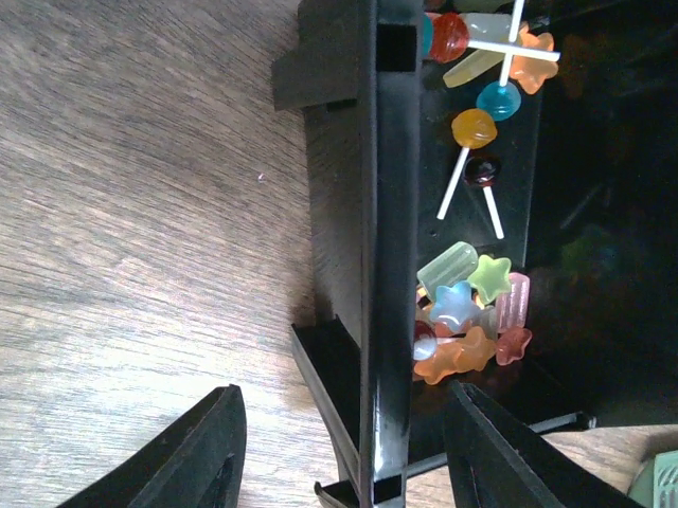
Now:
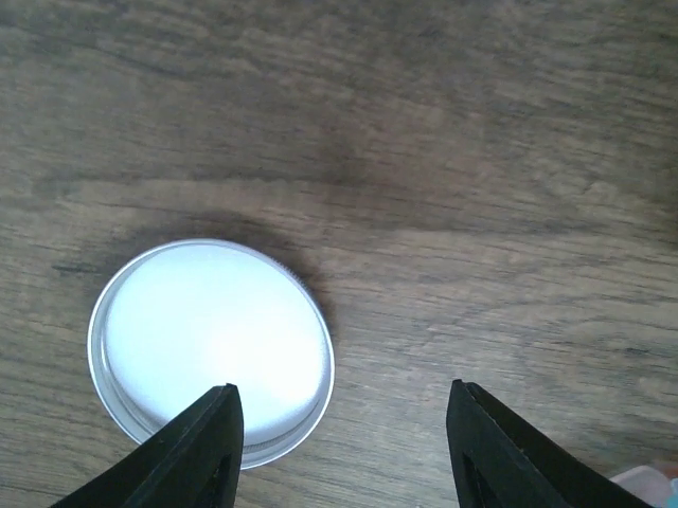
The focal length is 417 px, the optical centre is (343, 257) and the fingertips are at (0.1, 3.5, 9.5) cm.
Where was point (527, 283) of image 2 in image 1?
[44, 349]
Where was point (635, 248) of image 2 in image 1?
[168, 324]
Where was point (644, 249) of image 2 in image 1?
[178, 326]
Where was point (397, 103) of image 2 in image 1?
out of view
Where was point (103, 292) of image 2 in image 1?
out of view
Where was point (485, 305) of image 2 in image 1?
out of view
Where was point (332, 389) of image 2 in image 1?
out of view
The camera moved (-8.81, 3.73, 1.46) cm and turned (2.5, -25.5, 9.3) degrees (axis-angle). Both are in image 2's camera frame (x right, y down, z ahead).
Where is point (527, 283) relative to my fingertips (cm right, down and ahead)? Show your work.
In image 1: (44, 349)
Lens distortion: small
Without the rotation = (44, 349) rotated by (-2.5, 25.5, -9.3) degrees = (282, 377)
Shift in x = 282 - 527 = -245 px
Pixels from centre = 282 - 343 = -61 px
Depth = (focal length · move right - pixels from centre · move ahead) / shift = (417 · (-8.81) - (-61) · 1.46) / (-245) = (-3673.77 - (-89.06)) / (-245) = -3584.71 / (-245) = 14.6 cm
Right of the camera = (x - centre x) · depth / focal length = (527 - 343) · 14.6 / 417 = 6.4 cm
Down from the camera = (y - centre y) · depth / focal length = (283 - 257) · 14.6 / 417 = 0.9 cm
Offset = (right, down, depth) - fingertips = (6.4, 0.9, 14.6) - (0.1, 3.5, 9.5) = (6.3, -2.6, 5.1) cm
Between the fingers? no
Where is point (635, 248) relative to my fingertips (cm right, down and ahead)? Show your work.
In image 1: (168, 324)
Lens distortion: small
Without the rotation = (168, 324) rotated by (-2.5, 25.5, -9.3) degrees = (375, 349)
Shift in x = 375 - 635 = -260 px
Pixels from centre = 375 - 343 = 32 px
Depth = (focal length · move right - pixels from centre · move ahead) / shift = (417 · (-8.81) - 32 · 1.46) / (-260) = (-3673.77 - 46.72) / (-260) = -3720.49 / (-260) = 14.3 cm
Right of the camera ≈ 10.2 cm
Down from the camera ≈ -0.3 cm
Offset = (right, down, depth) - fingertips = (10.2, -0.3, 14.3) - (0.1, 3.5, 9.5) = (10.1, -3.8, 4.8) cm
Between the fingers? no
